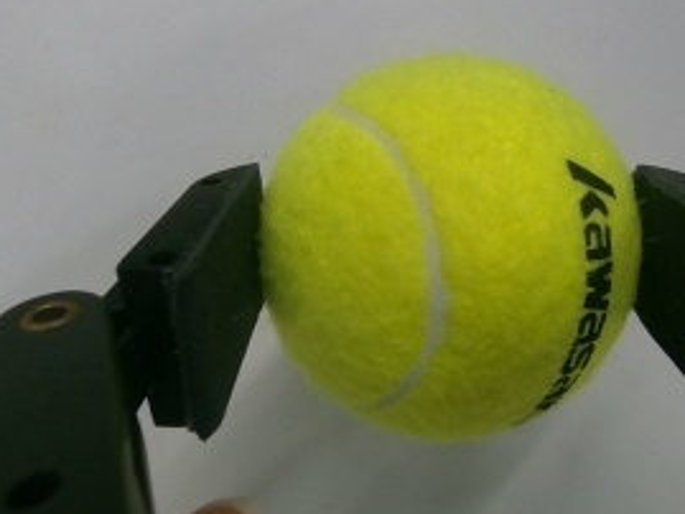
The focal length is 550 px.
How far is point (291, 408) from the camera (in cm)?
14.2
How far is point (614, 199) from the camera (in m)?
0.07
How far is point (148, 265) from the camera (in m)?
0.07
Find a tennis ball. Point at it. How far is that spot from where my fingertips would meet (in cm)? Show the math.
Where the fingertips would meet: at (434, 228), depth ≈ 10.8 cm
Tennis ball: at (449, 232), depth ≈ 6.5 cm
Ahead = object depth - fingertip depth = 6.5 - 10.8 = -4.3 cm
Right of the fingertips ≈ 0.0 cm
Down from the fingertips ≈ 0.2 cm
Total distance = sqrt(ahead^2 + right^2 + down^2) = sqrt((-4.3)^2 + 0.0^2 + 0.2^2) = 4.3 cm
